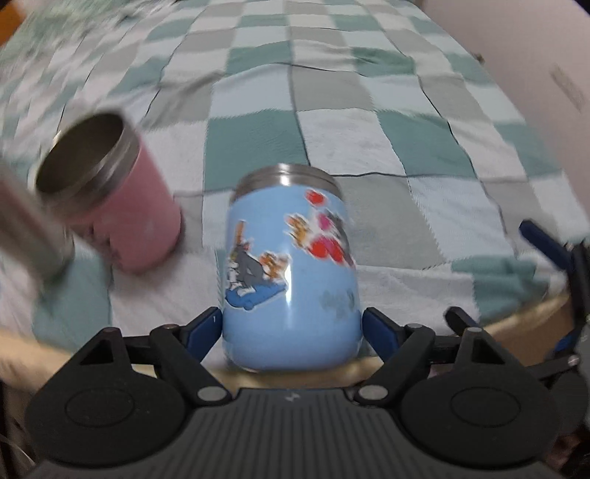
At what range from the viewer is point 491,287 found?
19.0 cm

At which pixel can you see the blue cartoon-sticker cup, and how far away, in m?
(291, 273), 0.124 m

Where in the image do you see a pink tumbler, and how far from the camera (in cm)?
(122, 210), 13.5 cm

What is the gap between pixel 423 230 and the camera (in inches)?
9.09

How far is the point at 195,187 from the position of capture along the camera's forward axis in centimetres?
24.2

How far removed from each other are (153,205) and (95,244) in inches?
1.87

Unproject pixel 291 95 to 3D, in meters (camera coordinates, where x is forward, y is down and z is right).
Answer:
(0.303, -0.184, -0.002)

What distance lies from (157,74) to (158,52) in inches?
4.05

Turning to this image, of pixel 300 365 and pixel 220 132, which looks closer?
pixel 300 365

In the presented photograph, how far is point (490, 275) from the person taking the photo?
0.193 m

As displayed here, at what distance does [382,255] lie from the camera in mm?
219

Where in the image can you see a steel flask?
(26,228)

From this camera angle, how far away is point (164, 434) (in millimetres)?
43

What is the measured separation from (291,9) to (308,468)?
721 mm

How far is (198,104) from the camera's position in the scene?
11.48 inches

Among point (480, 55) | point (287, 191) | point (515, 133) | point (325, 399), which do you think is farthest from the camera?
point (480, 55)

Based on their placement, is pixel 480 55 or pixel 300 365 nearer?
pixel 300 365

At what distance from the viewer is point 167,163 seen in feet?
0.831

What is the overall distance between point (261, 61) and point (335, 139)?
191mm

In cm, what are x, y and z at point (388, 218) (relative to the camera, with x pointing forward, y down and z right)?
(23.5, -2.4, 8.5)
